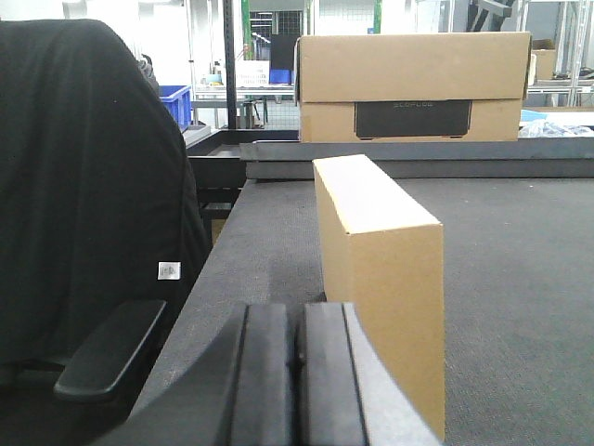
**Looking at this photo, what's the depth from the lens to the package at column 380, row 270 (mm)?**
260 millimetres.

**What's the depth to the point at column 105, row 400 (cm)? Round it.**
51 centimetres.

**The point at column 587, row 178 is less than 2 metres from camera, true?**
Yes.

